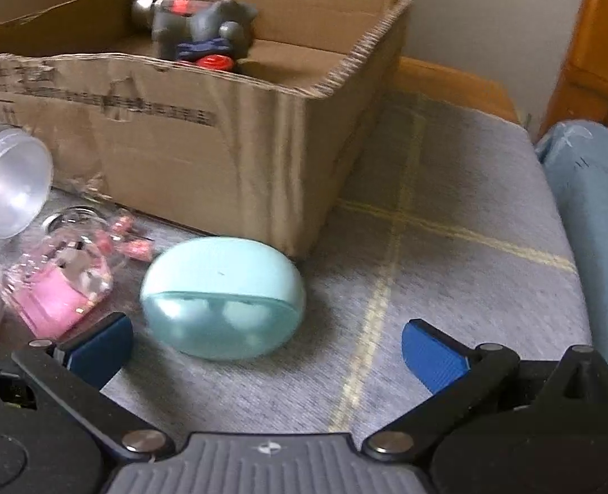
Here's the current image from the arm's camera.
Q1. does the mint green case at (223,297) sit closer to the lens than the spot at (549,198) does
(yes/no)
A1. yes

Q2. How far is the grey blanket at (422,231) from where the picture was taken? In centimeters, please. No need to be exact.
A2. 20 centimeters from the camera.

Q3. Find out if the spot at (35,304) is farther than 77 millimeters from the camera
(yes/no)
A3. yes

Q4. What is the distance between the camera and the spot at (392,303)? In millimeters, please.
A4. Depth: 171 millimeters.

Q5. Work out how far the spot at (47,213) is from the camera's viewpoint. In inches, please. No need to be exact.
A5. 7 inches from the camera.

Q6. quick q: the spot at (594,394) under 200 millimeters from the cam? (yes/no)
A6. yes

